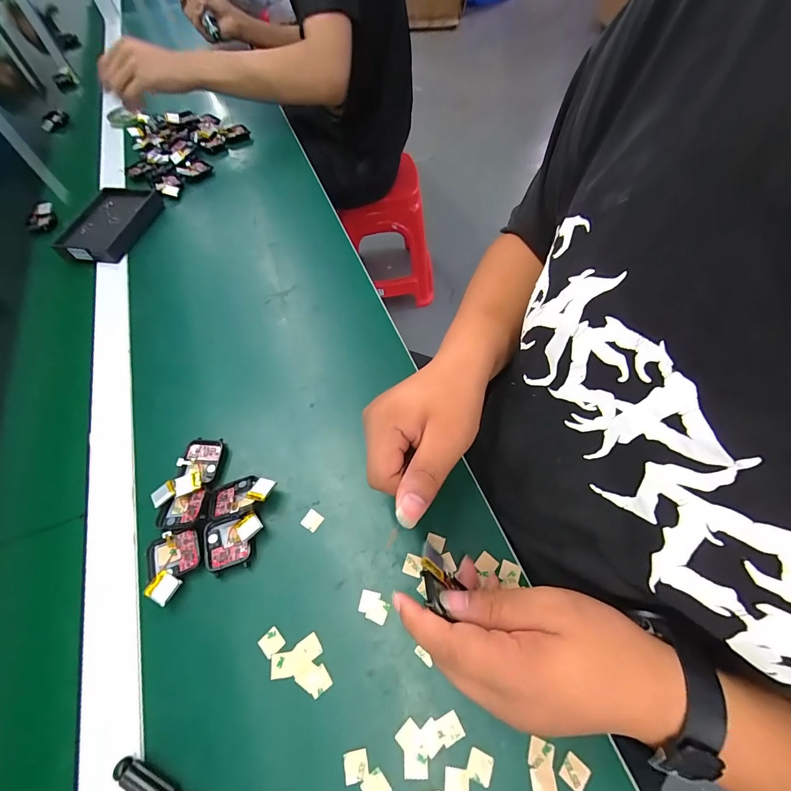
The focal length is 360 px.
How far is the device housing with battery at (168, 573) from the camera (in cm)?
29.7
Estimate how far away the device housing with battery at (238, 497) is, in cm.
32.4
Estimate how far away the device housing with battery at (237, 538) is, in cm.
30.5
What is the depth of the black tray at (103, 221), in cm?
53.6
